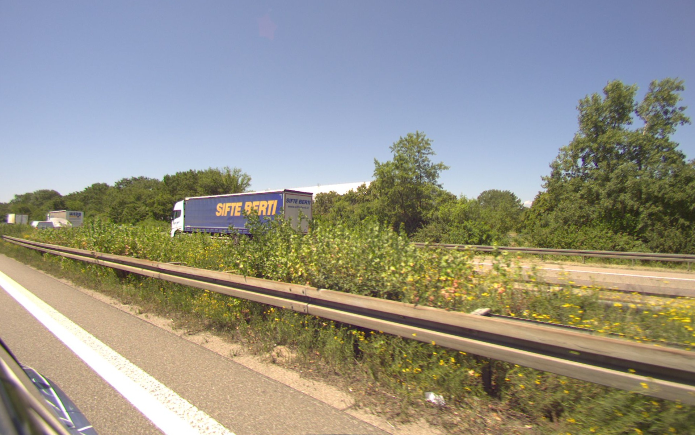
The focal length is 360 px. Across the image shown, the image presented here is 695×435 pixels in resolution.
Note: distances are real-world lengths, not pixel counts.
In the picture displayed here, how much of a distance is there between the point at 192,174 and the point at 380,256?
81484mm

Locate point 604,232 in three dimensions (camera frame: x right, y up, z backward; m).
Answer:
(14.54, -0.90, -20.00)

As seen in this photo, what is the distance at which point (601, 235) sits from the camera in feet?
66.4

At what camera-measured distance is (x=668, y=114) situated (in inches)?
817

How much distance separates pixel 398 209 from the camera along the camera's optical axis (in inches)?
1117

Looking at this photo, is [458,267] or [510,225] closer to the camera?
[458,267]

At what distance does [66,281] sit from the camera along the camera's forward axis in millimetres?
9386

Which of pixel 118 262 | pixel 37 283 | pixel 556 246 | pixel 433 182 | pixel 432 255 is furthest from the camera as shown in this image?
pixel 433 182

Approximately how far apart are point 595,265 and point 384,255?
17928mm

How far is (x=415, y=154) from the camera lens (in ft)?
95.9

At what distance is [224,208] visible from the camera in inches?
1095

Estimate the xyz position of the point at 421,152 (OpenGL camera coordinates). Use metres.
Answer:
(6.74, 5.28, -30.82)

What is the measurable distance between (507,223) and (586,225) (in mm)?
4884

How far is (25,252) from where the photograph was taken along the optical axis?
15.4 m

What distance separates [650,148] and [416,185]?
1422 cm

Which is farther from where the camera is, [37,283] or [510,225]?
[510,225]

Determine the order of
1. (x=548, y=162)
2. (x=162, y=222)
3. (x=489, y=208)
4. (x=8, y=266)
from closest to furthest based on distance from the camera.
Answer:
(x=8, y=266), (x=548, y=162), (x=489, y=208), (x=162, y=222)

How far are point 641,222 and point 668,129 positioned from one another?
17.4 feet

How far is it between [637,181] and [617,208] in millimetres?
1825

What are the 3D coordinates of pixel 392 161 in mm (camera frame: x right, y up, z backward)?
(4116, 4323, -29368)

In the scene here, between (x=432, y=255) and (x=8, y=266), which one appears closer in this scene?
(x=432, y=255)

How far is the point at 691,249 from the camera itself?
17.7 meters

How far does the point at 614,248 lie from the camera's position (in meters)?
19.7
